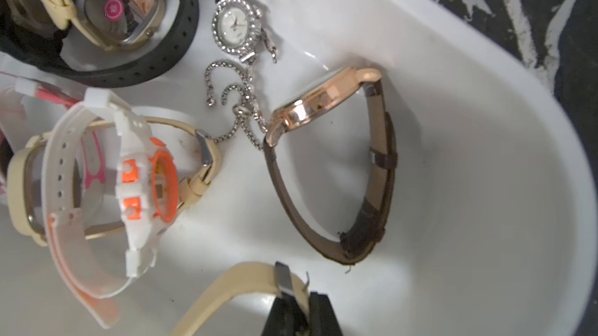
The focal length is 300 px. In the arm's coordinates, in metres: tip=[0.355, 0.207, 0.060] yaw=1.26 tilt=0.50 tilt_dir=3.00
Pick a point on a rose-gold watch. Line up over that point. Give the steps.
Rose-gold watch: at (347, 251)
Going straight down, the gripper lands at: (316, 256)
Error right in the image ≈ 0.014 m
Error up in the image ≈ 0.006 m
Image right, in the arm's axes = (cos(yaw), sin(yaw)) = (cos(1.26), sin(1.26)) = (0.306, 0.952)
Image up, in the arm's axes = (-sin(yaw), cos(yaw)) = (-0.952, 0.306)
Move = error right · image right + error up · image up = 0.014 · (0.306, 0.952) + 0.006 · (-0.952, 0.306) = (-0.001, 0.015) m
Target = tip + move = (0.355, 0.207) + (-0.001, 0.015) = (0.354, 0.222) m
Length of the move = √((-0.001)² + 0.015²) = 0.015 m
Lined up before moving (within 0.02 m)? 0.015 < 0.02, so yes
